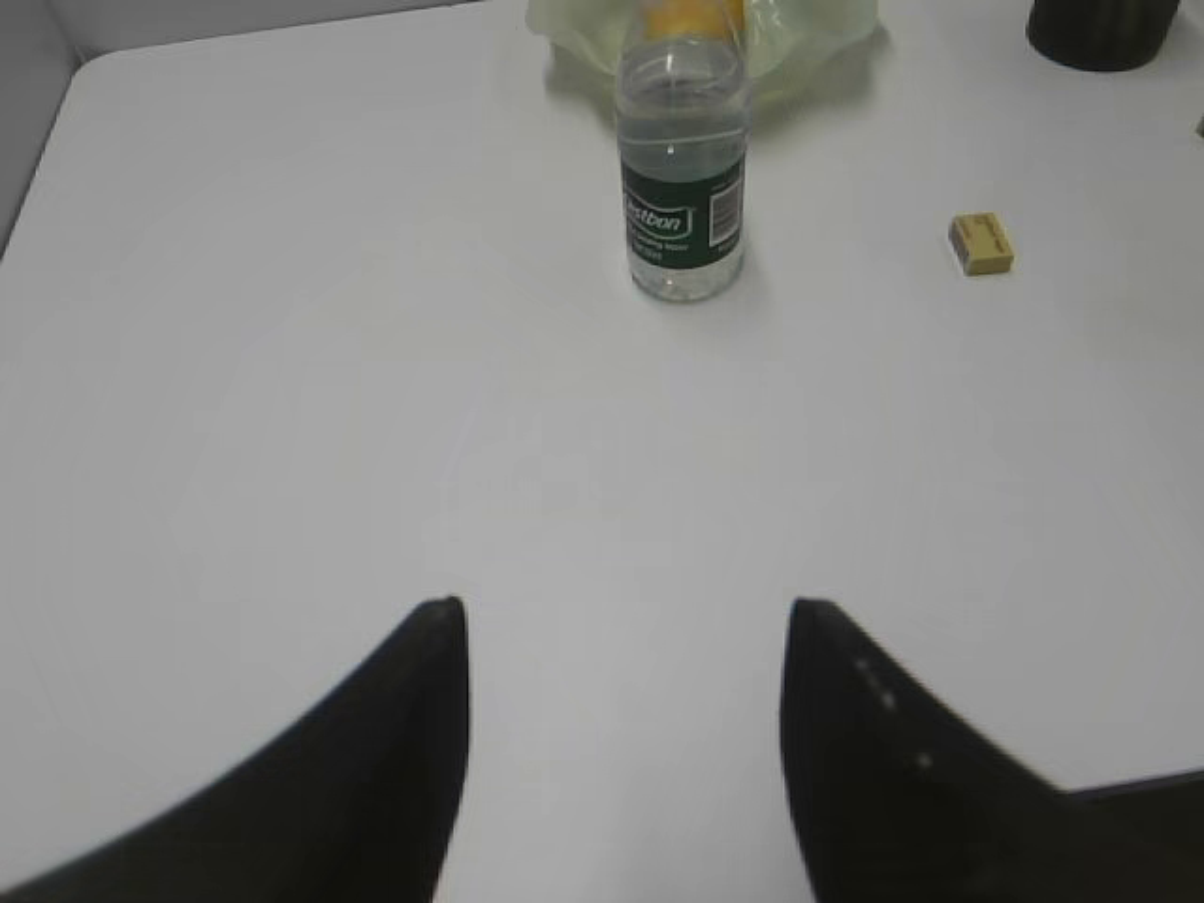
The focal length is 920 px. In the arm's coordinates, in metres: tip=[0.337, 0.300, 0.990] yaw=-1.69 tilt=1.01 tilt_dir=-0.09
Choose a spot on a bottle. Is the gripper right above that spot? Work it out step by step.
Bottle: pixel (683, 79)
Where the gripper would land: below the image
Offset right in the image ~ 0.022 m
Offset up in the image ~ 0.294 m
Image right, in the arm's axes = (cos(yaw), sin(yaw)) = (cos(-1.69), sin(-1.69)) = (-0.119, -0.993)
Image up, in the arm's axes = (-sin(yaw), cos(yaw)) = (0.993, -0.119)
Move = offset right * image right + offset up * image up = 0.022 * (-0.119, -0.993) + 0.294 * (0.993, -0.119) = (0.289, -0.057) m
Goal = tip + move = (0.337, 0.300) + (0.289, -0.057) = (0.626, 0.243) m
Length of the move = sqrt(0.289**2 + (-0.057)**2) = 0.295 m
Lined up (within 0.02 m)? 0.295 >= 0.02, so no
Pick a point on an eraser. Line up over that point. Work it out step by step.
Eraser: pixel (975, 234)
Where the gripper would land: below the image
Offset right in the image ~ 0.170 m
Offset up in the image ~ 0.310 m
Image right, in the arm's axes = (cos(yaw), sin(yaw)) = (cos(-1.69), sin(-1.69)) = (-0.119, -0.993)
Image up, in the arm's axes = (-sin(yaw), cos(yaw)) = (0.993, -0.119)
Move = offset right * image right + offset up * image up = 0.170 * (-0.119, -0.993) + 0.310 * (0.993, -0.119) = (0.288, -0.206) m
Goal = tip + move = (0.337, 0.300) + (0.288, -0.206) = (0.625, 0.094) m
Length of the move = sqrt(0.288**2 + (-0.206)**2) = 0.354 m
Lined up already (within 0.02 m)? 0.354 >= 0.02, so no
